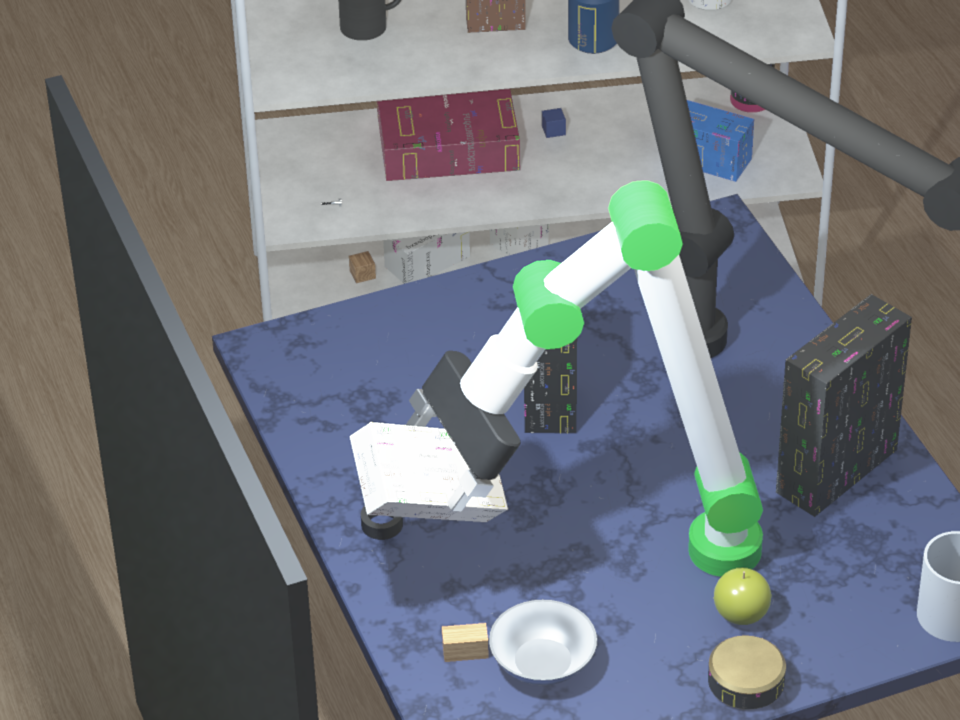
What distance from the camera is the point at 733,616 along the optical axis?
3.242 m

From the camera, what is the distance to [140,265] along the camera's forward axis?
3.072m

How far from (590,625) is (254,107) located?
1244 millimetres

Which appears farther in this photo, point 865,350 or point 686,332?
point 865,350

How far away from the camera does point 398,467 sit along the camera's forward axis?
3144 millimetres

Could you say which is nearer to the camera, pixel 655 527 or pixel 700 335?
pixel 700 335

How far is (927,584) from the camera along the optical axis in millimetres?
3219

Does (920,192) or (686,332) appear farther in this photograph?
(920,192)

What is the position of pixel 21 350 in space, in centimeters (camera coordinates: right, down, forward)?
(-73.0, -1.5, 460.1)

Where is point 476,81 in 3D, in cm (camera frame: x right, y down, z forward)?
(-0.5, -40.6, 421.1)

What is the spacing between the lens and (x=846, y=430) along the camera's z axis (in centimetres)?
334.7

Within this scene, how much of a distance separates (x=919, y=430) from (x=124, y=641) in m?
1.254

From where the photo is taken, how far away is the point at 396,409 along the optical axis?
11.631 ft

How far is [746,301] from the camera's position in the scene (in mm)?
3683

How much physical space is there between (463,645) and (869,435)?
0.558 metres

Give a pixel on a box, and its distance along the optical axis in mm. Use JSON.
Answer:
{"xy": [416, 474], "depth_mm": 3157}

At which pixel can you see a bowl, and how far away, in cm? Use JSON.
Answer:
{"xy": [543, 641], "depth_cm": 325.3}

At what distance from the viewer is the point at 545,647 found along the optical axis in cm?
324.7

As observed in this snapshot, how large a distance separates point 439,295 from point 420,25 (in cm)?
74.4
